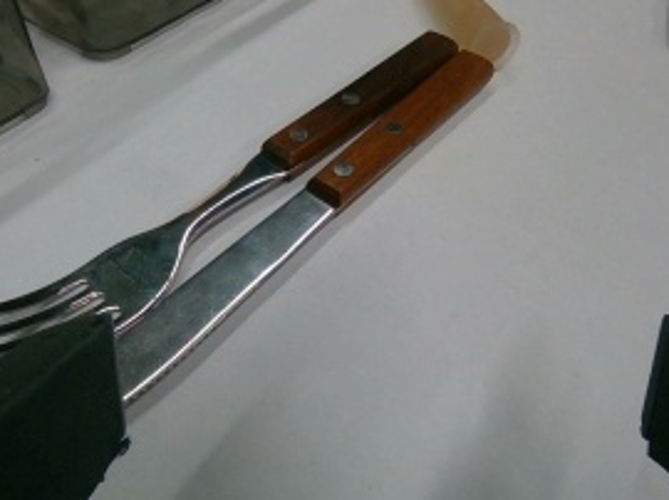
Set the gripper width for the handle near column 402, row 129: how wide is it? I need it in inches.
Somewhere near 0.6 inches.
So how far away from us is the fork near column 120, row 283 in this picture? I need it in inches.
Around 5.4 inches.
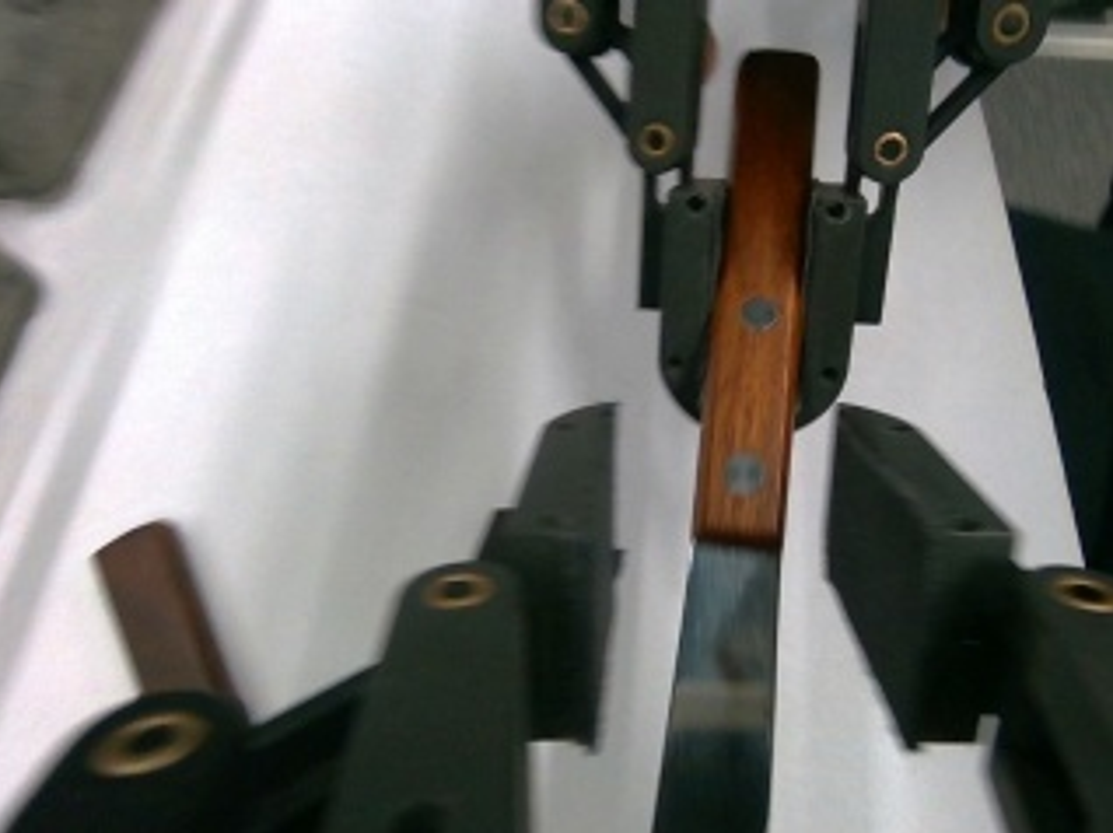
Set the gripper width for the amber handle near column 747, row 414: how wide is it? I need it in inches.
Somewhere near 0.5 inches.
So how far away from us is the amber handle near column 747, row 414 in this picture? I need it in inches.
Around 3.6 inches.
